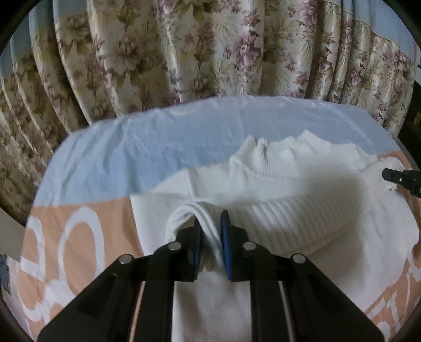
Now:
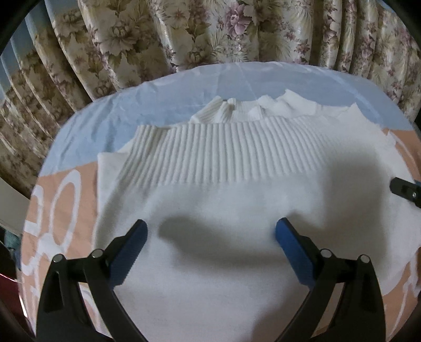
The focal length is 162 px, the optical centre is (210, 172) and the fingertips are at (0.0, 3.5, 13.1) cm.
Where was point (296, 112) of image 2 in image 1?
[317, 152]
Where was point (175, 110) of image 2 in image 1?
[205, 146]
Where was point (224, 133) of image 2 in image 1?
[269, 176]
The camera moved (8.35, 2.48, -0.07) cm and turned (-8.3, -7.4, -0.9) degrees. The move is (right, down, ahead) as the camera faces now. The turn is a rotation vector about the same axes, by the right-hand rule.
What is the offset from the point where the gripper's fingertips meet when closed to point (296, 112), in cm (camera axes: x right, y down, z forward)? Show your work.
In image 1: (317, 152)
Lens distortion: too large to triangulate
Estimated depth ≈ 19.6 cm
Right of the camera ≈ 12.2 cm
Down from the camera ≈ -8.6 cm
Offset = (right, down, depth) − fingertips = (12.2, -8.6, 19.6) − (0.0, 3.5, 13.1) = (12.2, -12.1, 6.5) cm
Between the fingers? no
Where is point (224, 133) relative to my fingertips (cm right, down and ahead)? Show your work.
In image 1: (269, 176)
Lens distortion: small
Corrected for the turn = (269, 176) rotated by (8.3, 7.4, 0.9) degrees = (295, 153)
Parallax in x = 295 − 224 = 71 px
Pixels from centre = 295 − 210 = 85 px
Depth = (focal length × move right − pixels from centre × move ahead) / parallax = (162 × 8.35 − 85 × (-0.07)) / 71 = (1352.7 − (-5.95)) / 71 = 1358.65 / 71 = 19.1 cm
Right of the camera ≈ 1.7 cm
Down from the camera ≈ -4.8 cm
Offset = (right, down, depth) − fingertips = (1.7, -4.8, 19.1) − (0.0, 3.5, 13.1) = (1.7, -8.3, 6.0) cm
Between the fingers? no
